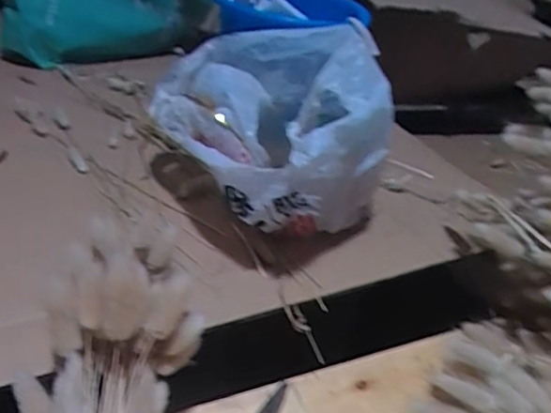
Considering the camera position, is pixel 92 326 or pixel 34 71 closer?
pixel 92 326

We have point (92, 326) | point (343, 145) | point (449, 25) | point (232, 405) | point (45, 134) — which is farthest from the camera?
point (449, 25)

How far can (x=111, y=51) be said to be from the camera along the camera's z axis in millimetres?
914

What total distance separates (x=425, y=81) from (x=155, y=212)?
694 millimetres

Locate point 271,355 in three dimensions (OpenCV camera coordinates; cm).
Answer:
(-0.4, 14.8, 54.0)

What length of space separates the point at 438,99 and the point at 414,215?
53.9 centimetres

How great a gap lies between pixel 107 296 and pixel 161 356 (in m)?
0.062

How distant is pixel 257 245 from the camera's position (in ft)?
1.897

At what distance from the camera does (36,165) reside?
715 millimetres

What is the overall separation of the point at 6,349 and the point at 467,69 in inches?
38.68

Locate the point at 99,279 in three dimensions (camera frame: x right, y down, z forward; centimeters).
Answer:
(-11.4, 4.7, 34.9)

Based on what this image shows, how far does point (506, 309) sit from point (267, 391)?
0.274 metres

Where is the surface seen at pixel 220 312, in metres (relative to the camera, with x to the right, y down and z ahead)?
(-0.050, 0.095, 0.486)

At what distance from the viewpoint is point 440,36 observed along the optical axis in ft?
3.348

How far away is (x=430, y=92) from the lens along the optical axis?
43.88 inches

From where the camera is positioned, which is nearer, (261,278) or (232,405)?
(232,405)

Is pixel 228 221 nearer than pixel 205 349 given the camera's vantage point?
No

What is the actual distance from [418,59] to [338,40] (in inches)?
21.99

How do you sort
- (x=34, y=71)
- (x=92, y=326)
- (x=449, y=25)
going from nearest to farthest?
(x=92, y=326)
(x=34, y=71)
(x=449, y=25)

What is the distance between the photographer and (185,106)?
0.582 metres

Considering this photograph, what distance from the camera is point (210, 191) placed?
651 mm

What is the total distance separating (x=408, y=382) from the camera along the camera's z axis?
0.489 m

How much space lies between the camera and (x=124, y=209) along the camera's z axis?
0.605 meters
